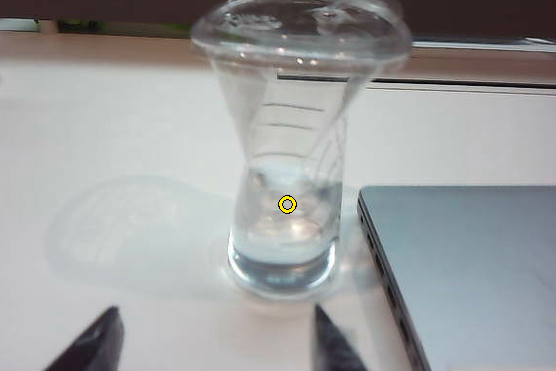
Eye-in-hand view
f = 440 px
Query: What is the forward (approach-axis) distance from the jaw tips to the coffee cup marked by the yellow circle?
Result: Around 11.4 centimetres
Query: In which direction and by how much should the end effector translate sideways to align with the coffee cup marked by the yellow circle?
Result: Right: 2.3 centimetres
